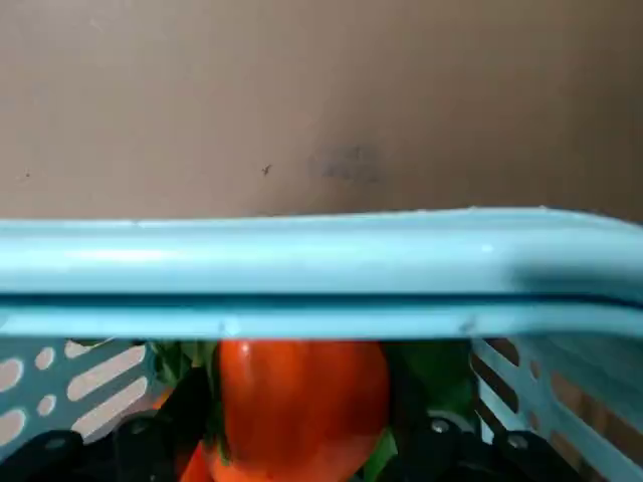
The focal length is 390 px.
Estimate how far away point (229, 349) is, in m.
0.120
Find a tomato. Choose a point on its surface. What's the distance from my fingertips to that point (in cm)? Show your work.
Where the fingertips would meet: at (301, 378), depth ≈ 15.6 cm
Tomato: at (302, 403), depth ≈ 11.7 cm
Ahead = object depth − fingertip depth = 11.7 − 15.6 = -3.9 cm
Right of the fingertips ≈ 0.3 cm
Down from the fingertips ≈ -0.6 cm
Total distance = √(ahead² + right² + down²) = √((-3.9)² + 0.3² + (-0.6)²) = 4.0 cm
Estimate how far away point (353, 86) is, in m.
0.186
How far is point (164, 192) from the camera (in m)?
0.199
